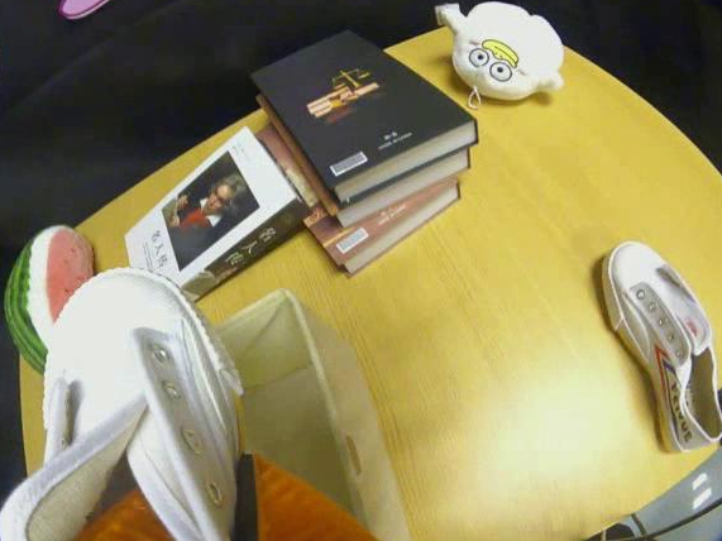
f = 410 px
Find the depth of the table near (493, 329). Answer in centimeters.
About 39.9 centimeters from the camera.
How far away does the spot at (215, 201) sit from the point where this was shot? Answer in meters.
That's 0.473 meters.
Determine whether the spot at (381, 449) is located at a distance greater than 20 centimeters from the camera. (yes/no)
Yes
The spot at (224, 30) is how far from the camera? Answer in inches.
Approximately 22.3 inches.
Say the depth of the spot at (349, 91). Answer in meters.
It's 0.432 meters away.
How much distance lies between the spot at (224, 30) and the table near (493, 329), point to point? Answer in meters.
I'd say 0.649 meters.
